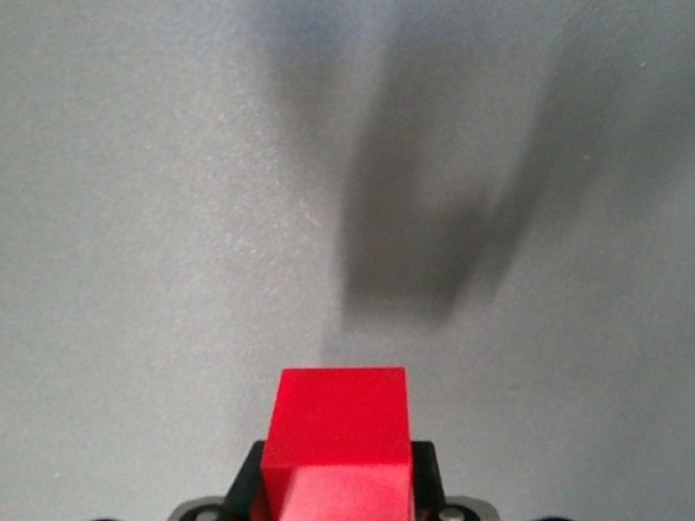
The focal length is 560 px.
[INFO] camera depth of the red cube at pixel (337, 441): 129 mm
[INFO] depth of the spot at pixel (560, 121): 155 mm
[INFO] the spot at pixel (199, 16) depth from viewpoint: 147 mm
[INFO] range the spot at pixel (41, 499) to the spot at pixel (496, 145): 242 mm
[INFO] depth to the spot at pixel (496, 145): 160 mm
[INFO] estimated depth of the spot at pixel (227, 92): 156 mm
